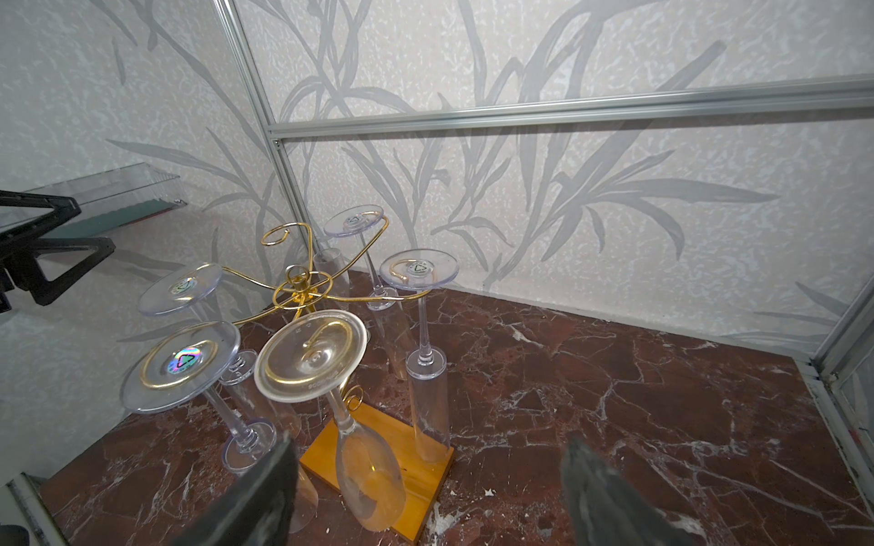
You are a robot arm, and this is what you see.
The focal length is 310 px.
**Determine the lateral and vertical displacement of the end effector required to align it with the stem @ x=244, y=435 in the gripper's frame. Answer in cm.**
Left: 15.5 centimetres; down: 14.8 centimetres

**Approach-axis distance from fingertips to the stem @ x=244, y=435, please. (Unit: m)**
0.119 metres

